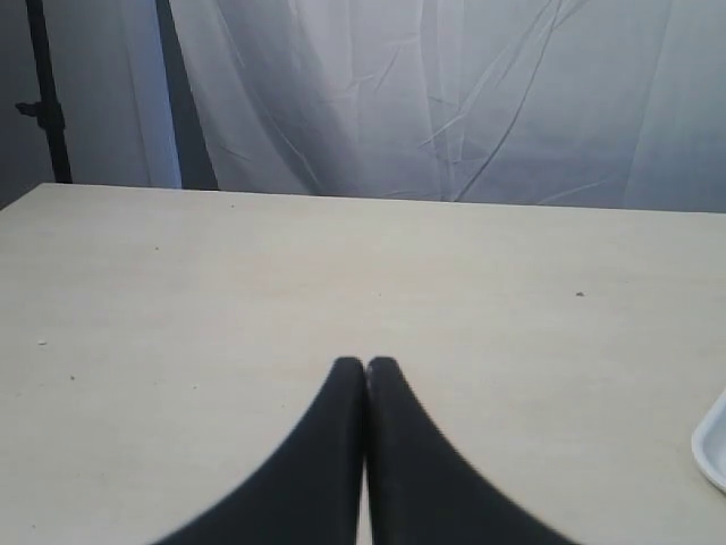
| the tray at pixel (709,436) from fingertips, gripper axes | 21.5 cm to the right, 16.1 cm down, 18.6 cm forward |
